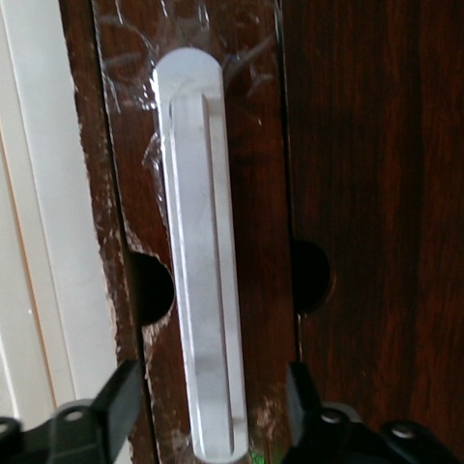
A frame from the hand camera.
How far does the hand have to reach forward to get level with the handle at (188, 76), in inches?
0.5

